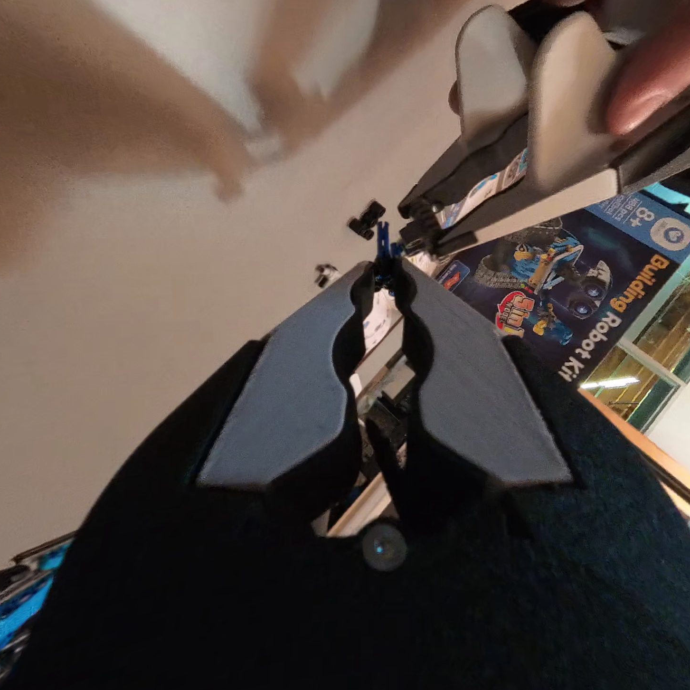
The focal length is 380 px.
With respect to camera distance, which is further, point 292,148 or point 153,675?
point 292,148

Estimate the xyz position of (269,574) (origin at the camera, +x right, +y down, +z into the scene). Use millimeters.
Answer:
(-9, 29, 54)

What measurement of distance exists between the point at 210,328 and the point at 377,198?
0.125 m

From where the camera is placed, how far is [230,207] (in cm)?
15.1

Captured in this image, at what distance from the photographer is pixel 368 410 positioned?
4379 millimetres

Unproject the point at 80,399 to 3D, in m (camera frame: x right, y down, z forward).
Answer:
(-0.106, 0.020, 0.174)

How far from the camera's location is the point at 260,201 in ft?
0.529

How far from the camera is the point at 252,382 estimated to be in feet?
0.284

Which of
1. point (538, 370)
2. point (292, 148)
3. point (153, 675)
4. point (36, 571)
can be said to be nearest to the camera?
point (153, 675)

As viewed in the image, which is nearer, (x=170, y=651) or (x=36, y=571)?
(x=170, y=651)

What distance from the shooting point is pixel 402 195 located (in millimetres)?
255

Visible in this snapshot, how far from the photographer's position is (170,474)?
7.2cm

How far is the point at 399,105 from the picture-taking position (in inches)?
7.01

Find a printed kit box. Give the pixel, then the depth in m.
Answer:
(564, 282), 0.447 m

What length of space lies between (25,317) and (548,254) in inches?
19.82

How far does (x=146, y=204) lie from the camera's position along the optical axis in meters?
0.126

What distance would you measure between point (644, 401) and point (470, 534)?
495.3 centimetres

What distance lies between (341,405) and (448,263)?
46.3 cm
